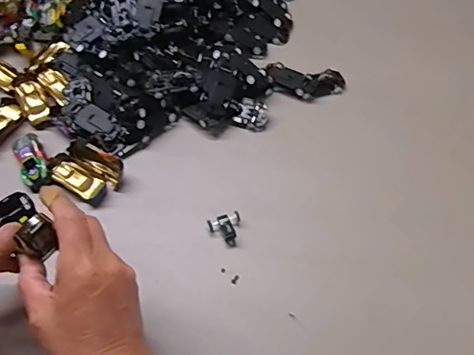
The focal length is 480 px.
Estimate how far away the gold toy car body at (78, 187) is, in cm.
49.3
